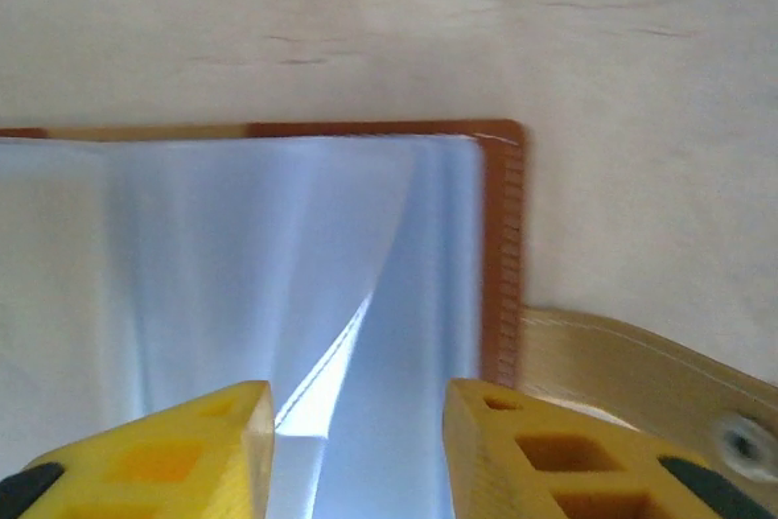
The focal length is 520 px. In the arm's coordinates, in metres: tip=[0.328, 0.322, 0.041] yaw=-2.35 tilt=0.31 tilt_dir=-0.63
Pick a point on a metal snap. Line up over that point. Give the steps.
Metal snap: at (741, 439)
Going straight down, the gripper lands at: (360, 368)
Offset right in the picture ≈ 0.064 m
Offset up in the picture ≈ -0.003 m
Picture right, in the arm's axes = (cos(yaw), sin(yaw)) = (cos(-2.35), sin(-2.35)) = (-0.703, -0.711)
Picture up, in the arm's axes = (-sin(yaw), cos(yaw)) = (0.711, -0.703)
Move = offset right × picture right + offset up × picture up = 0.064 × (-0.703, -0.711) + (-0.003) × (0.711, -0.703) = (-0.047, -0.043) m
New position = tip + move = (0.328, 0.322) + (-0.047, -0.043) = (0.281, 0.279) m
Length of the move = √((-0.047)² + (-0.043)²) = 0.064 m
Lined up before the move (within 0.02 m)? 0.064 ≥ 0.02, so no
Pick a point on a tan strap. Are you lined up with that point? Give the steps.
Tan strap: at (633, 371)
Going straight down, the gripper lands at: (360, 368)
Offset right in the picture ≈ 0.054 m
Offset up in the picture ≈ 0.002 m
Picture right, in the arm's axes = (cos(yaw), sin(yaw)) = (cos(-2.35), sin(-2.35)) = (-0.703, -0.711)
Picture up, in the arm's axes = (-sin(yaw), cos(yaw)) = (0.711, -0.703)
Move = offset right × picture right + offset up × picture up = 0.054 × (-0.703, -0.711) + 0.002 × (0.711, -0.703) = (-0.037, -0.040) m
New position = tip + move = (0.328, 0.322) + (-0.037, -0.040) = (0.291, 0.282) m
Length of the move = √((-0.037)² + (-0.040)²) = 0.054 m
Lined up (within 0.02 m)? 0.054 ≥ 0.02, so no
